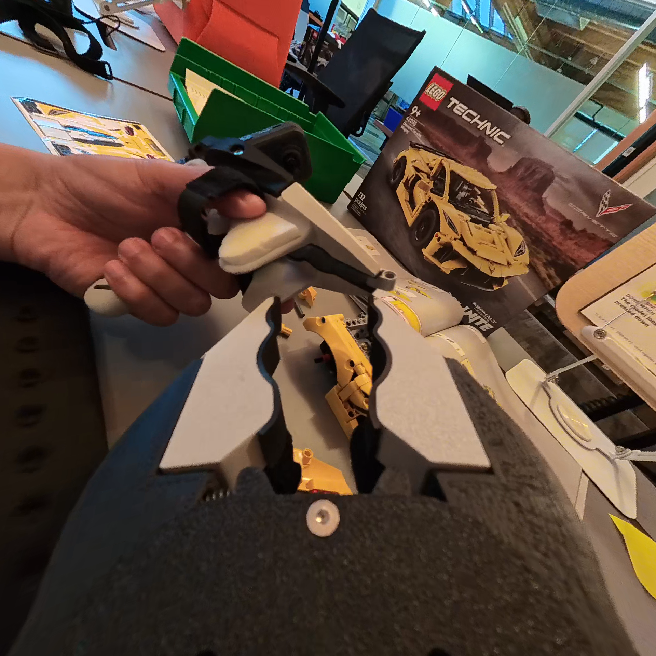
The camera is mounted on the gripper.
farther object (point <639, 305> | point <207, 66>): point <207, 66>
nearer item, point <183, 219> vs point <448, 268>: point <183, 219>
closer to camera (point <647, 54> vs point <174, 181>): point <174, 181>
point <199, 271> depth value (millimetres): 160
